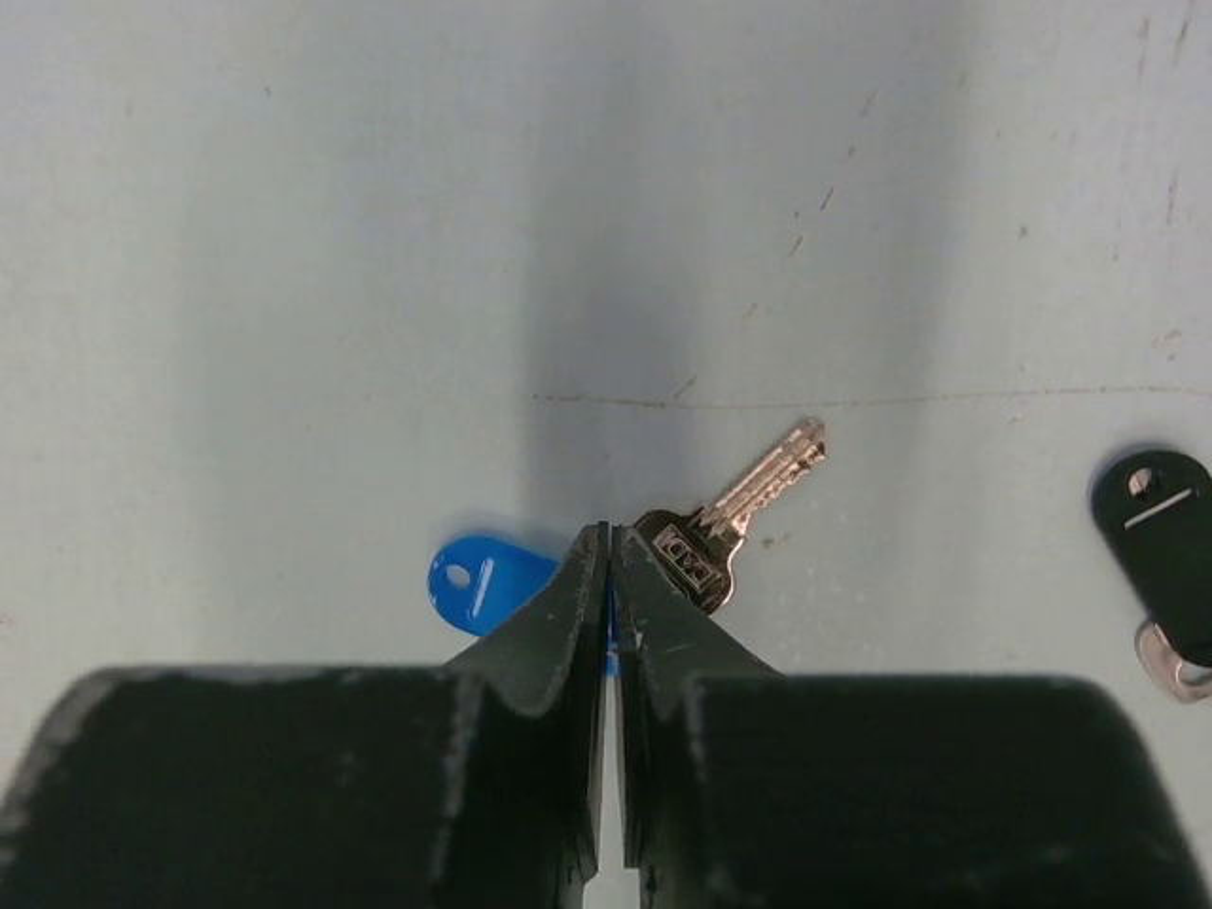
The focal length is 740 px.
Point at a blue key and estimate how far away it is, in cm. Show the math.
Position in the image: (476, 580)
Edge pixels: (442, 616), (513, 545)
Apparent size = √((513 − 442)² + (616 − 545)²) = 100 px
Actual size ≈ 2.3 cm
Distance = focal length × actual size ÷ apparent size = 740 × 2.3 ÷ 100 = 17.0 cm
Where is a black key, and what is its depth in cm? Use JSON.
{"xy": [1159, 510], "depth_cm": 15.2}
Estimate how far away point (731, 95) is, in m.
0.15
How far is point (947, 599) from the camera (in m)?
0.16
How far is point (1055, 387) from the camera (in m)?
0.15
